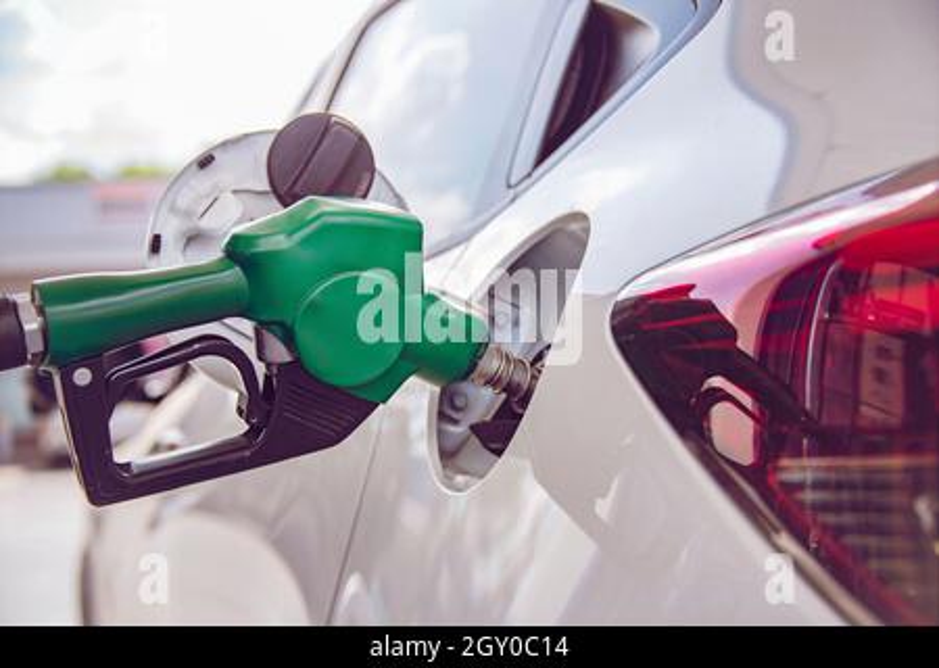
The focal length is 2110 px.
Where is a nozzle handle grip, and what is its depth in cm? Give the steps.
Location: (134, 305)
Opposite edges: (46, 322), (247, 284)
Span in the image = √((247 − 46)² + (322 − 284)²) = 205 px
Real span ≈ 11.4 cm
Distance = focal length × real span / span in the image = 2110 × 11.4 / 205 = 117.3 cm
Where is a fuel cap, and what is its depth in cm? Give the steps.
Location: (320, 159)
Opposite edges: (268, 163), (372, 155)
Span in the image = √((372 − 268)² + (163 − 155)²) = 104 px
Real span ≈ 6.6 cm
Distance = focal length × real span / span in the image = 2110 × 6.6 / 104 = 133.9 cm
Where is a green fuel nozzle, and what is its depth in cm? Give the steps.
Location: (293, 297)
Opposite edges: (34, 297), (485, 326)
Span in the image = √((485 − 34)² + (326 − 297)²) = 452 px
Real span ≈ 25.7 cm
Distance = focal length × real span / span in the image = 2110 × 25.7 / 452 = 120.0 cm
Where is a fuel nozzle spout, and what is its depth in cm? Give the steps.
Location: (506, 374)
Opposite edges: (478, 360), (533, 391)
Span in the image = √((533 − 478)² + (391 − 360)²) = 63 px
Real span ≈ 3.9 cm
Distance = focal length × real span / span in the image = 2110 × 3.9 / 63 = 130.6 cm
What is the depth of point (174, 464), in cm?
125.8
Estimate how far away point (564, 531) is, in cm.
125.3
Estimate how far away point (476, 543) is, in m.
1.357
